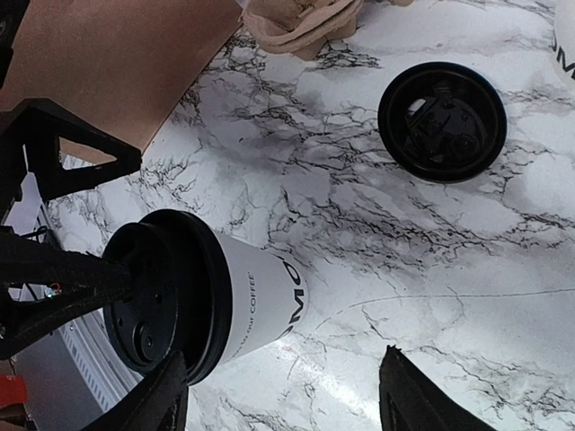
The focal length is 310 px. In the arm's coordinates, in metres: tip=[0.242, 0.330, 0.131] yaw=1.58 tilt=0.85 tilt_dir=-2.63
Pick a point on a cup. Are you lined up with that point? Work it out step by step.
Cup: pixel (214, 296)
Spot straight below the gripper: (367, 329)
Error right in the image ≈ -0.032 m
Error up in the image ≈ 0.024 m
Image right, in the arm's axes = (cos(yaw), sin(yaw)) = (cos(1.58), sin(1.58)) = (-0.009, 1.000)
Image up, in the arm's axes = (-sin(yaw), cos(yaw)) = (-1.000, -0.009)
Move = error right * image right + error up * image up = -0.032 * (-0.009, 1.000) + 0.024 * (-1.000, -0.009) = (-0.024, -0.032) m
Target = tip + move = (0.242, 0.330) + (-0.024, -0.032) = (0.218, 0.298) m
Distance to move = sqrt((-0.024)^2 + (-0.032)^2) = 0.040 m
Lined up (within 0.02 m)? 0.040 >= 0.02, so no
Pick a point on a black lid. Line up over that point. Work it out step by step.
Black lid: pixel (442, 118)
Spot straight below the gripper: (367, 329)
Error right in the image ≈ 0.071 m
Error up in the image ≈ 0.139 m
Image right, in the arm's axes = (cos(yaw), sin(yaw)) = (cos(1.58), sin(1.58)) = (-0.009, 1.000)
Image up, in the arm's axes = (-sin(yaw), cos(yaw)) = (-1.000, -0.009)
Move = error right * image right + error up * image up = 0.071 * (-0.009, 1.000) + 0.139 * (-1.000, -0.009) = (-0.140, 0.070) m
Target = tip + move = (0.242, 0.330) + (-0.140, 0.070) = (0.102, 0.400) m
Distance to move = sqrt((-0.140)^2 + 0.070^2) = 0.157 m
Lined up before the move (within 0.02 m)? 0.157 >= 0.02, so no
